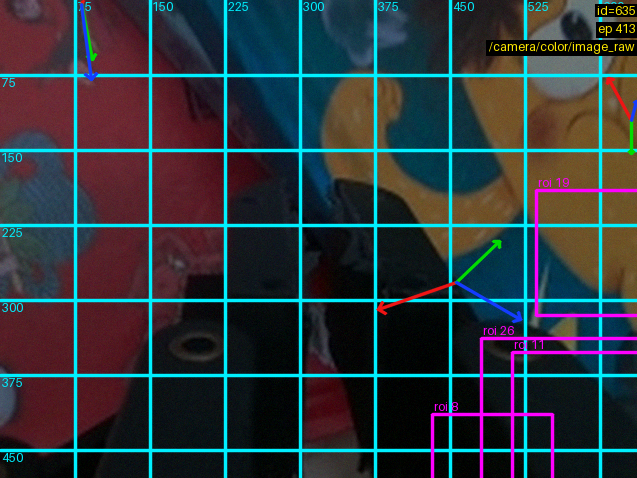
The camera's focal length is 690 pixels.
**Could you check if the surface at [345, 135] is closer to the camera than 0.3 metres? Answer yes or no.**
yes

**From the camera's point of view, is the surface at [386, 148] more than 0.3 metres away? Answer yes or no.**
no

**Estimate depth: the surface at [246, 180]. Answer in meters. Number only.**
0.121

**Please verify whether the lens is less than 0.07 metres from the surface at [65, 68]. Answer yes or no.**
no

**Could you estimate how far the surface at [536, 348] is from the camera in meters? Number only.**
0.074

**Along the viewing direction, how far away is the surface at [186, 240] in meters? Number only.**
0.119

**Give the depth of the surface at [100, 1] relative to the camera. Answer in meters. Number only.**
0.120

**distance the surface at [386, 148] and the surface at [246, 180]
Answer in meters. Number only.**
0.025

